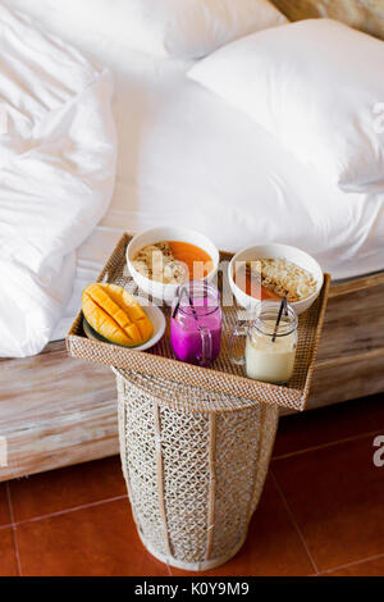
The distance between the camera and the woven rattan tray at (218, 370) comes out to 5 feet.
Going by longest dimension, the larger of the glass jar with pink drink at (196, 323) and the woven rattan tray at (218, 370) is the woven rattan tray.
